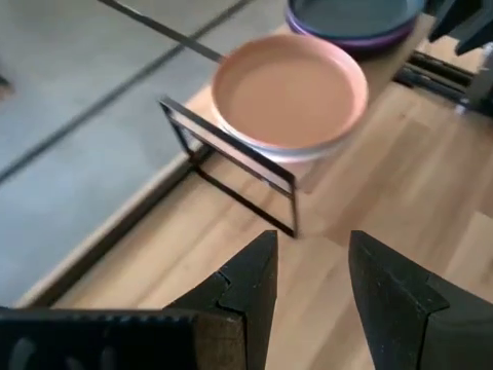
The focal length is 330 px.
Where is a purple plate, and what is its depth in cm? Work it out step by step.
Pixel: (363, 44)
Endpoints: (291, 29), (412, 29)
Size in pixels = 412 - 291 = 121 px
Real size: about 16.6 cm
Distance = focal length * real size / size in pixels = 330 * 16.6 / 121 = 45.3 cm
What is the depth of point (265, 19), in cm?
226.4
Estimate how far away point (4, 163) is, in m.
1.631
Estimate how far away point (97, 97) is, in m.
1.871
